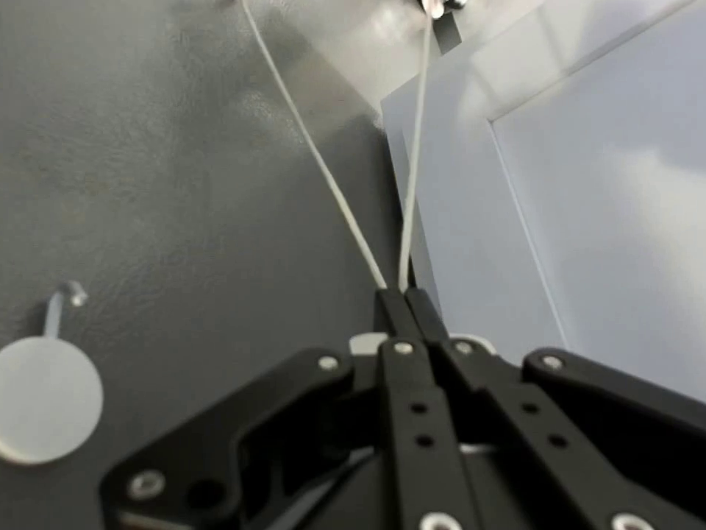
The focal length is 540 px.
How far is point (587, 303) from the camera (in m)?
0.256
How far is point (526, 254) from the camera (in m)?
0.286
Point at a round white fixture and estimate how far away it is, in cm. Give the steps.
Pixel: (35, 400)
Edges: (10, 344), (96, 427)
Size in the image = √((96 - 10)² + (427 - 344)²) = 120 px
True size ≈ 3.3 cm
Distance = focal length × true size / size in the image = 540 × 3.3 / 120 = 14.8 cm
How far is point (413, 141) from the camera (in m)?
0.374
